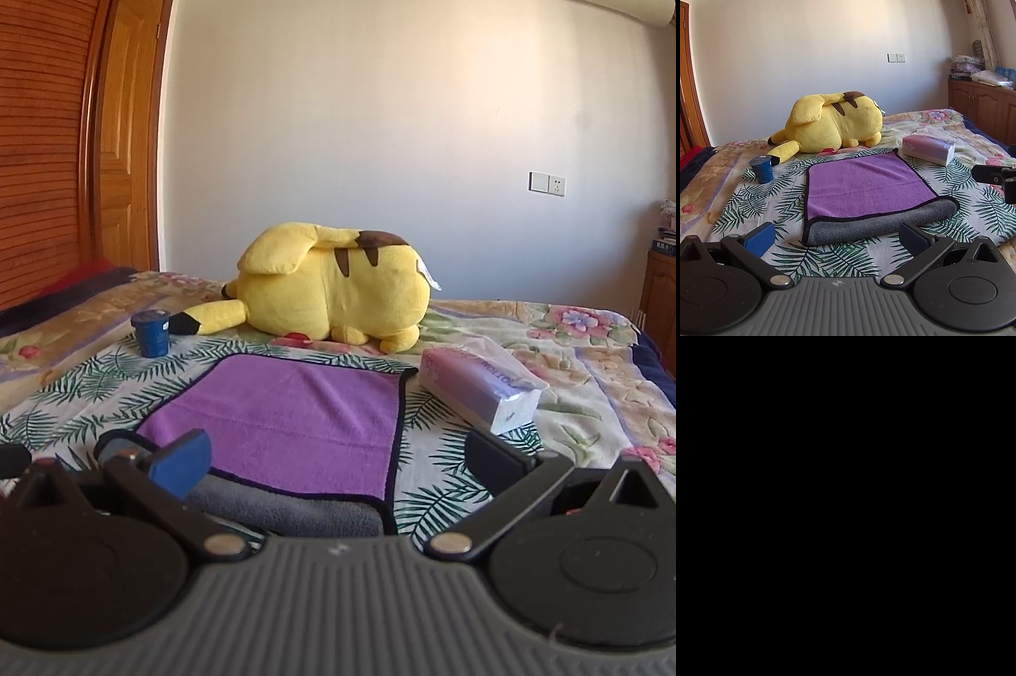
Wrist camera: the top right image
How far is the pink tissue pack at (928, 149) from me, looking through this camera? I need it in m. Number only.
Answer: 0.51
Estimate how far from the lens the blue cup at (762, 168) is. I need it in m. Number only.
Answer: 0.47
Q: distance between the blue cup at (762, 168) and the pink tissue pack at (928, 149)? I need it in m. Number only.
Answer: 0.46
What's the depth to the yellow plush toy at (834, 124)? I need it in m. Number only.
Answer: 0.68
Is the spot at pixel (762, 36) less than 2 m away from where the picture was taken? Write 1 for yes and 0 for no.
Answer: 1
